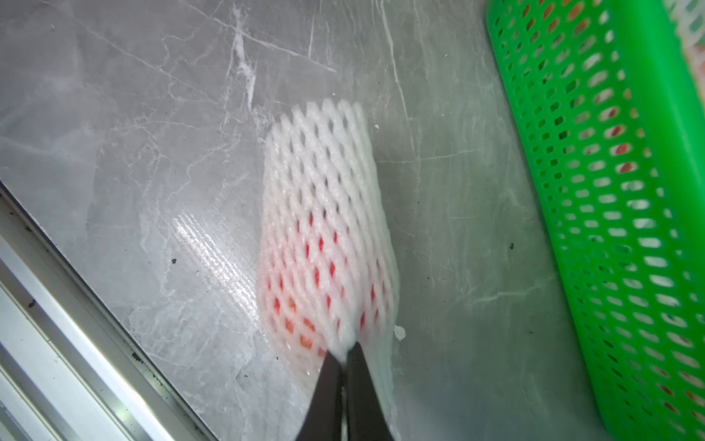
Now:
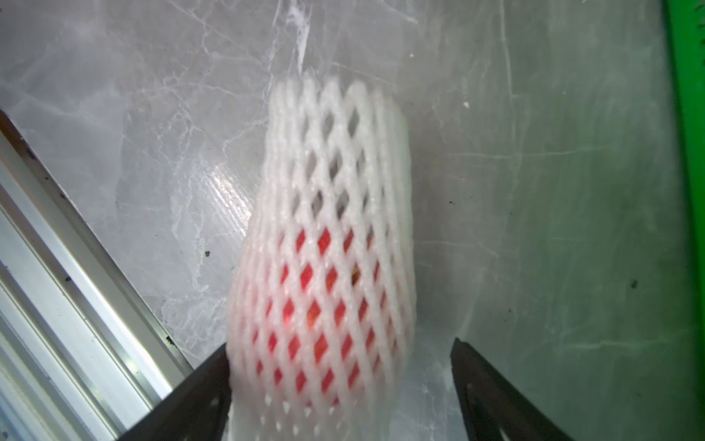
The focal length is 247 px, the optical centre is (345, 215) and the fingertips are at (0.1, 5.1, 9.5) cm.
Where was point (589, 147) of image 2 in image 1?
[465, 150]
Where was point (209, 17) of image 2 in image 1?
[174, 71]
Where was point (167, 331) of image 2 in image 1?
[135, 339]
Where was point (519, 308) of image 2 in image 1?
[435, 275]
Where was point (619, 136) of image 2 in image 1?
[483, 142]
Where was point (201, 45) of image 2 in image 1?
[168, 92]
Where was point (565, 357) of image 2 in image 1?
[474, 310]
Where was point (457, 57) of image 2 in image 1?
[367, 94]
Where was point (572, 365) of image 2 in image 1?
[480, 316]
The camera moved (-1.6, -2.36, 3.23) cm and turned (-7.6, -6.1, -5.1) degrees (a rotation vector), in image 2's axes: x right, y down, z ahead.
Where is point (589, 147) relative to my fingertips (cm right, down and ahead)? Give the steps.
Match in image 1: (465, 150)
Lens distortion: small
With the camera's turn undone = (465, 150) rotated by (7.6, 6.1, 5.1) degrees = (513, 122)
Shift in x = 513 − 589 = -76 px
Pixels from centre = 513 − 345 = 168 px
Depth = (focal length × move right − pixels from centre × move ahead) ÷ shift = (247 × (-1.6) − 168 × 3.23) ÷ (-76) = (-395.2 − 542.64) ÷ (-76) = -937.84 ÷ (-76) = 12.3 cm
Right of the camera ≈ 12.2 cm
Down from the camera ≈ -3.2 cm
Offset = (right, down, depth) − fingertips = (12.2, -3.2, 12.3) − (0.1, 5.1, 9.5) = (12.1, -8.3, 2.8) cm
Between the fingers? no
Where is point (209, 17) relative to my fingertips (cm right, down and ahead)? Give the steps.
Match in image 1: (174, 71)
Lens distortion: small
With the camera's turn undone = (174, 71) rotated by (7.6, 6.1, 5.1) degrees = (212, 20)
Shift in x = 212 − 209 = 3 px, too small to triangulate
Depth by eye ≈ 13.1 cm
Right of the camera ≈ -7.2 cm
Down from the camera ≈ -9.8 cm
Offset = (right, down, depth) − fingertips = (-7.2, -9.8, 13.1) − (0.1, 5.1, 9.5) = (-7.3, -14.9, 3.6) cm
Between the fingers? no
